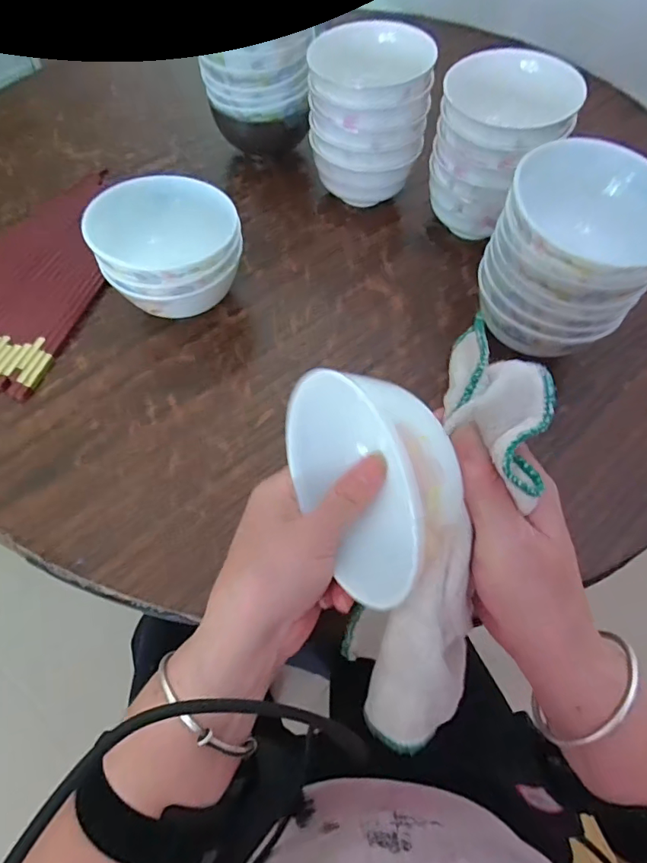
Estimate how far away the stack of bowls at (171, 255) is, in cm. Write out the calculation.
Opposite edges: (83, 239), (243, 239)
Physical size ≈ 12.9 cm
Size in pixels = 243 − 83 = 160 px
Focal length ≈ 490 px
Distance from the camera = focal length × physical size / size in pixels = 490 × 12.9 / 160 = 39.5 cm
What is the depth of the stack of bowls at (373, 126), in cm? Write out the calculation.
Opposite edges: (371, 20), (371, 207)
Physical size ≈ 17.2 cm
Size in pixels = 207 − 20 = 187 px
Distance from the camera = focal length × physical size / size in pixels = 490 × 17.2 / 187 = 45.1 cm
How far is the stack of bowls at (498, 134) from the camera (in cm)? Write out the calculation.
Opposite edges: (562, 60), (438, 220)
Physical size ≈ 18.0 cm
Size in pixels = √((562 − 438)² + (220 − 60)²) = 202 px
Distance from the camera = focal length × physical size / size in pixels = 490 × 18.0 / 202 = 43.7 cm
